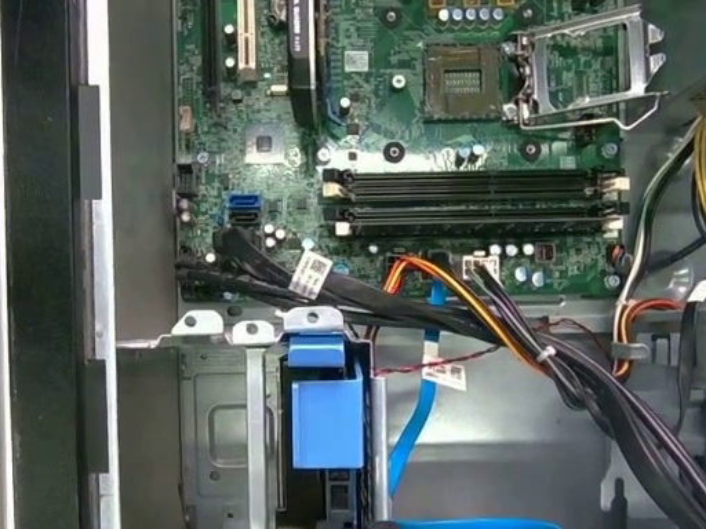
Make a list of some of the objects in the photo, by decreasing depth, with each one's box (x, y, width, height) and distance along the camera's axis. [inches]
- green motherboard: [174, 0, 448, 296]; 11.8 in
- metal CPU socket bracket: [505, 6, 161, 125]; 11.6 in
- yellow wire: [383, 260, 24, 33]; 10.4 in
- yellow wire: [401, 256, 141, 115]; 10.0 in
- blue flat cable: [389, 281, 56, 216]; 9.8 in
- blue plastic latch: [291, 364, 73, 106]; 6.3 in
- blue plastic latch: [288, 333, 58, 36]; 6.2 in

